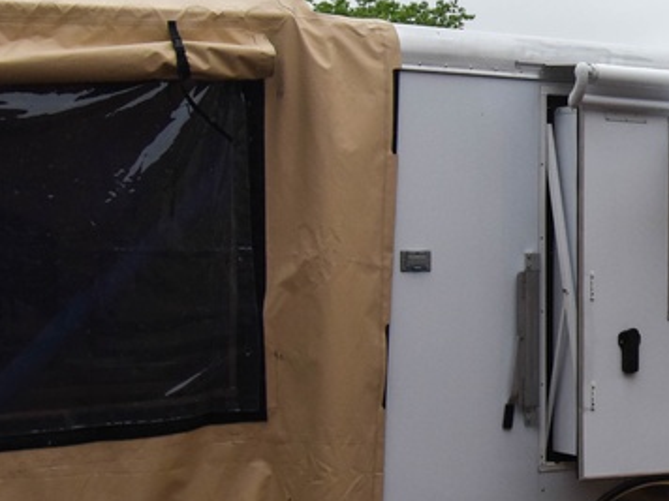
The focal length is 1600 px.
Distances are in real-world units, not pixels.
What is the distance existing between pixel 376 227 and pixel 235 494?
114 cm

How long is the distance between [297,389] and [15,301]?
109cm

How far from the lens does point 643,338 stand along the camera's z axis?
6544mm

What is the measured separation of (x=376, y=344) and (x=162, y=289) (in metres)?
0.82

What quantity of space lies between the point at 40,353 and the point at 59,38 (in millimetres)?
1114

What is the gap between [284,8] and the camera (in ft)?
20.0

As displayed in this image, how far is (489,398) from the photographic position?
21.3 ft

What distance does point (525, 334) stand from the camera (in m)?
6.53

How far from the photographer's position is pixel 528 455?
6540 mm

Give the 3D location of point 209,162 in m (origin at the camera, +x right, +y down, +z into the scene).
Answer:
(-0.46, -0.33, 6.05)

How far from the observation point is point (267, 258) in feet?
20.1

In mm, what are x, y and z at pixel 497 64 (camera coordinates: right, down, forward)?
(663, -755, 6517)

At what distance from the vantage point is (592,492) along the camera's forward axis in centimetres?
665

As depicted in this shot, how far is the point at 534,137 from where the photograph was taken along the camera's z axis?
660cm

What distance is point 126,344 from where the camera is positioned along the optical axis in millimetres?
5914

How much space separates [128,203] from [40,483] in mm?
1056

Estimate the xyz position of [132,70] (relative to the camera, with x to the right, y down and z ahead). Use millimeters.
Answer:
(-710, -636, 5802)

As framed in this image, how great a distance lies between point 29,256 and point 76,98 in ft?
1.92
